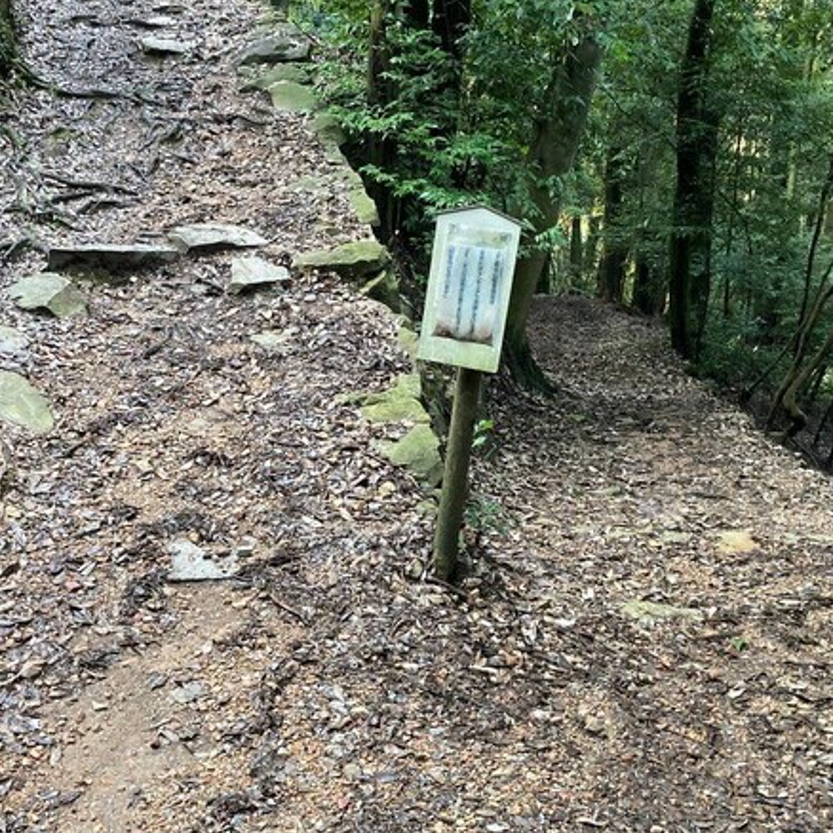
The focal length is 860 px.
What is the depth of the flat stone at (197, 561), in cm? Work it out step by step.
Opposite edges: (169, 561), (237, 566)
True size ≈ 33.2 cm
Apparent size = sqrt((237 - 169)^2 + (566 - 561)^2) = 68 px
Depth = focal length * true size / apparent size = 860 * 33.2 / 68 = 419.9 cm
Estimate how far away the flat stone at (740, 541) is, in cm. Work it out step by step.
Opposite edges: (714, 546), (758, 544)
True size ≈ 29.1 cm
Apparent size = sqrt((758 - 714)^2 + (546 - 544)^2) = 44 px
Depth = focal length * true size / apparent size = 860 * 29.1 / 44 = 568.8 cm
